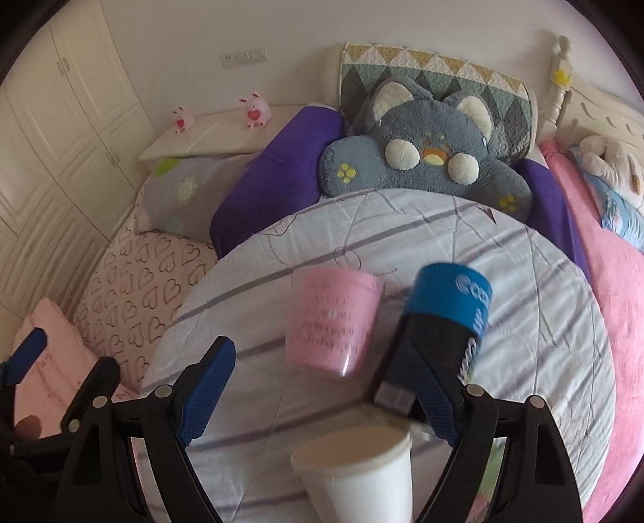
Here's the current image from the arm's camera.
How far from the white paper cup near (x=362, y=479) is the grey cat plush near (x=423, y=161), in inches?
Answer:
27.9 in
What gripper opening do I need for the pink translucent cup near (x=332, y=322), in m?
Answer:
0.060 m
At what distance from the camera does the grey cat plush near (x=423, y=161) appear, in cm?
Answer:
59.3 cm
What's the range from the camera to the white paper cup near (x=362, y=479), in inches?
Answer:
3.6 in
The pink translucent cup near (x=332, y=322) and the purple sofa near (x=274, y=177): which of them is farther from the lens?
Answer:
the purple sofa
